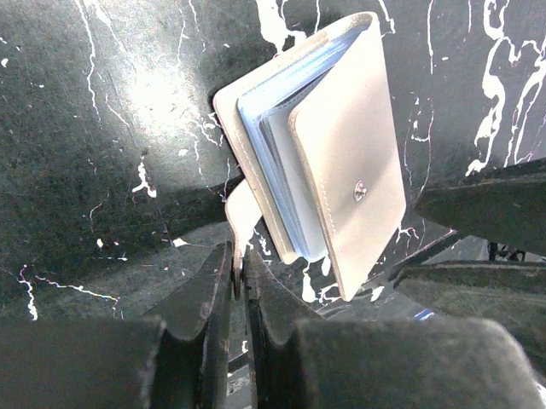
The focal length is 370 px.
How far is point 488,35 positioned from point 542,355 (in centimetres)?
18.0

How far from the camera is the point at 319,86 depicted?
0.13m

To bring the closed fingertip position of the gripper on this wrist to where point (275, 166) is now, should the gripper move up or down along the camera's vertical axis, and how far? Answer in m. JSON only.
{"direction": "up", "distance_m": 0.035}

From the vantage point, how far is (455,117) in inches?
9.09

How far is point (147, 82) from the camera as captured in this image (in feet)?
0.42

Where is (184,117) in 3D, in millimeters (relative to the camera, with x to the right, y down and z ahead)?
(-35, -34, 142)

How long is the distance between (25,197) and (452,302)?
0.14 m

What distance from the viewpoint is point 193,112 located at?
0.14 m

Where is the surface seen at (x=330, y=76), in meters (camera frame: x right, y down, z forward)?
(0.020, -0.044, 0.130)

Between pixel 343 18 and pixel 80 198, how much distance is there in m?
0.13

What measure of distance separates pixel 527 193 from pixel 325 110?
0.07 meters

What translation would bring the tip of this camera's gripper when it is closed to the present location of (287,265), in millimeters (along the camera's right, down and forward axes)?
(22, 15, 62)

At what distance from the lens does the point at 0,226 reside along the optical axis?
12.3cm

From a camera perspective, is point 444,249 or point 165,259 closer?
point 165,259

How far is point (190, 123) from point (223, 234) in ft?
0.19

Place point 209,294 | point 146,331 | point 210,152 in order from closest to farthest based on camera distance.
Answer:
point 146,331 → point 209,294 → point 210,152

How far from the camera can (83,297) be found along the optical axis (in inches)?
5.98

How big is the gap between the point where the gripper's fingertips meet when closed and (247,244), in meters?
0.03

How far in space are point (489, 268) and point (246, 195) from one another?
0.324 ft

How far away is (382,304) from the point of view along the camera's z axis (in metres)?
0.29

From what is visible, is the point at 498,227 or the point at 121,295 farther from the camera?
the point at 121,295

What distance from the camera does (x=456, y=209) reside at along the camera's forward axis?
126 millimetres

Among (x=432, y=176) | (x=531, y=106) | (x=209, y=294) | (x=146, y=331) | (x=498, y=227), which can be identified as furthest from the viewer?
(x=531, y=106)

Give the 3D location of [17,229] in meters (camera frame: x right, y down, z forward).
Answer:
(-0.093, 0.009, 0.127)

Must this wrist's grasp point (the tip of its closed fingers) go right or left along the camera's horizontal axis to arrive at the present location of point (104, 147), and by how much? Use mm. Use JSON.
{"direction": "left", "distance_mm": 47}

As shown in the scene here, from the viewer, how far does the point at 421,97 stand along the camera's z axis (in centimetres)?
20.8
